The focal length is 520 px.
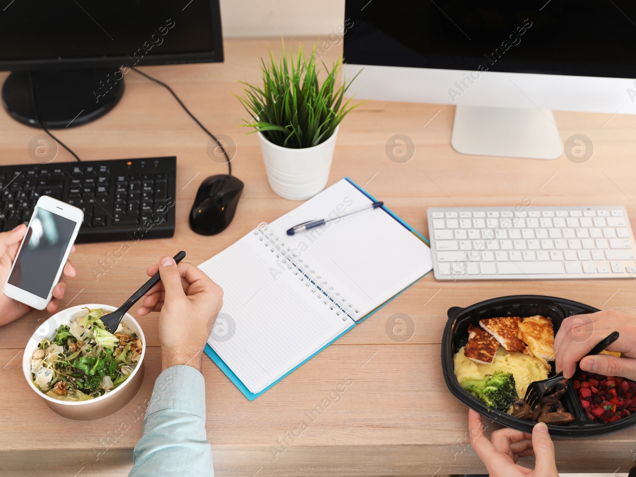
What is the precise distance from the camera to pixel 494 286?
87cm

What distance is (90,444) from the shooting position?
702 mm

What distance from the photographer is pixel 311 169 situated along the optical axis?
3.04ft

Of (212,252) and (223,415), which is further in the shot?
(212,252)

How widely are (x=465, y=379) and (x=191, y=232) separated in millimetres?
525

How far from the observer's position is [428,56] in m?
0.94

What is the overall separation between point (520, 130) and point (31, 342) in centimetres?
97

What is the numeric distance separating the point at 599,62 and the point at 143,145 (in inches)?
34.2

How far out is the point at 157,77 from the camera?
119 centimetres

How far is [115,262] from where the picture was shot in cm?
89

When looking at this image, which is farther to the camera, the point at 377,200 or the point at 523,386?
the point at 377,200

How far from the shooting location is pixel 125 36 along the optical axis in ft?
3.26

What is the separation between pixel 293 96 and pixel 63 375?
553 mm

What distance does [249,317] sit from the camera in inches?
32.4

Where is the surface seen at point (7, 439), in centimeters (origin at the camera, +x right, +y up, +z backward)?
(-43, -28, -71)

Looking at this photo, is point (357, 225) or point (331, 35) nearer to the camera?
point (357, 225)

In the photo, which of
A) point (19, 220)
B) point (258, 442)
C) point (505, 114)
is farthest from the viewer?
point (505, 114)

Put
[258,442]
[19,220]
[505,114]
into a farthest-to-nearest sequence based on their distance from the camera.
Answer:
1. [505,114]
2. [19,220]
3. [258,442]

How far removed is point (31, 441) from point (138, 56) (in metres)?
0.71

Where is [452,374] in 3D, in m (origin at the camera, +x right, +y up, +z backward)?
(0.19, -0.19, -0.74)

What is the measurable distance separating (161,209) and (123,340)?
265mm

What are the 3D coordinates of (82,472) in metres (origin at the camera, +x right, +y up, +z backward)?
(-0.35, -0.35, -0.76)

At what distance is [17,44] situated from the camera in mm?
984
